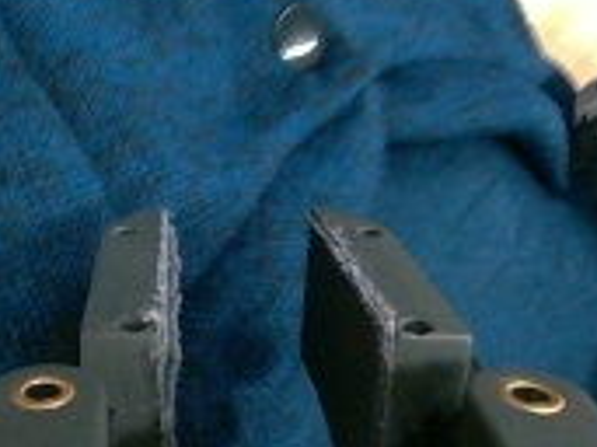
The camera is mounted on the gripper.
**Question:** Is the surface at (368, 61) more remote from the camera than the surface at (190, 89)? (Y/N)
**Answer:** Y

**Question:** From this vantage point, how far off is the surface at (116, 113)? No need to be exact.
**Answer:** 114 millimeters

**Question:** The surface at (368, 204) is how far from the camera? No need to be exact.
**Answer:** 161 millimeters

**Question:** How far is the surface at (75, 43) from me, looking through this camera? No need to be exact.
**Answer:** 116 millimeters

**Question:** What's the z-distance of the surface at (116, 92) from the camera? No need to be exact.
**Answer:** 117 millimeters

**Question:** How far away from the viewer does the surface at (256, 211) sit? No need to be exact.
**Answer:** 135 millimeters

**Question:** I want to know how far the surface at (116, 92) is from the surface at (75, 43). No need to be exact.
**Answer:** 10 millimeters

